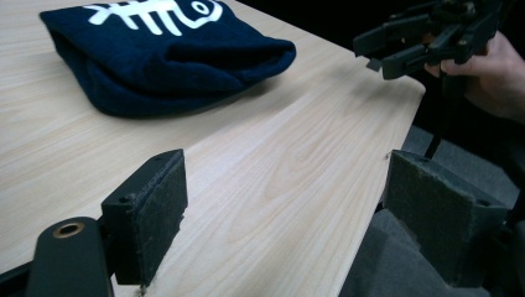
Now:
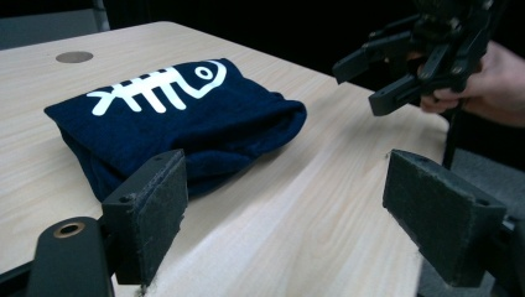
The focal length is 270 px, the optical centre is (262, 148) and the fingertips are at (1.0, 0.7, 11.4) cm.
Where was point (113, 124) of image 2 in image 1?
[110, 33]
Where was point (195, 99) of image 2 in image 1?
[190, 29]
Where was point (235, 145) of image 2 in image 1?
[227, 68]
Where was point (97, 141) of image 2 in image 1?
[94, 44]
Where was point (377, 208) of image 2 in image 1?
[352, 142]
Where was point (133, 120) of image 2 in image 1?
[129, 35]
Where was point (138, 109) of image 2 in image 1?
[134, 27]
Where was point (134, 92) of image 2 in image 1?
[131, 12]
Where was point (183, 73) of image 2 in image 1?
[181, 4]
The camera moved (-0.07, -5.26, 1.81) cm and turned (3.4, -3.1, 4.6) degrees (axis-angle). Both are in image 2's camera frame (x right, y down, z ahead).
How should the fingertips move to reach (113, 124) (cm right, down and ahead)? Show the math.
Same point in image 1: (110, 33)
Lens distortion: small
Corrected for the turn = (110, 33) rotated by (-3.4, 3.1, -4.6) degrees = (124, 66)
Parallax in y = 66 - 124 = -58 px
Pixels from centre = 66 - 148 = -82 px
Depth = (focal length × move down - pixels from centre × move ahead) / parallax = (270 × (-5.26) - (-82) × 1.81) / (-58) = (-1420.2 - (-148.42)) / (-58) = -1271.78 / (-58) = 21.9 cm
Right of the camera = (x - centre x) × depth / focal length = (113 - 262) × 21.9 / 270 = -12.1 cm
Down from the camera = (y - centre y) × depth / focal length = (124 - 148) × 21.9 / 270 = -1.9 cm
From the fingertips = (right, down, depth) - fingertips = (-12.1, -1.9, 21.9) - (1.0, 0.7, 11.4) = (-13.1, -2.6, 10.5) cm
If I closed now, would that point be between the fingertips? no
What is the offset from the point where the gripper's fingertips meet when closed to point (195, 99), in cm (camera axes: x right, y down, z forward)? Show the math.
Same point in image 1: (190, 29)
Lens distortion: small
Corrected for the turn = (190, 29) rotated by (-3.4, 3.1, -4.6) degrees = (199, 54)
Parallax in y = 54 - 99 = -45 px
Pixels from centre = 54 - 148 = -94 px
Depth = (focal length × move down - pixels from centre × move ahead) / parallax = (270 × (-5.26) - (-94) × 1.81) / (-45) = (-1420.2 - (-170.14)) / (-45) = -1250.06 / (-45) = 27.8 cm
Right of the camera = (x - centre x) × depth / focal length = (195 - 262) × 27.8 / 270 = -6.9 cm
Down from the camera = (y - centre y) × depth / focal length = (99 - 148) × 27.8 / 270 = -5.0 cm
From the fingertips = (right, down, depth) - fingertips = (-6.9, -5.0, 27.8) - (1.0, 0.7, 11.4) = (-7.9, -5.7, 16.4) cm
If I closed now, would that point be between the fingertips? no
